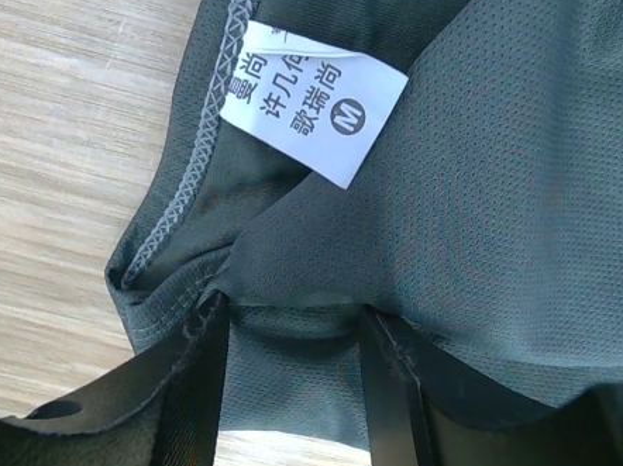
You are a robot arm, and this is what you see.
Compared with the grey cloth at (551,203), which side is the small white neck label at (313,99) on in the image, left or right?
left

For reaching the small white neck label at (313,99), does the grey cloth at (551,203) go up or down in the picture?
up

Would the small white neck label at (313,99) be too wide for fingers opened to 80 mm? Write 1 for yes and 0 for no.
0

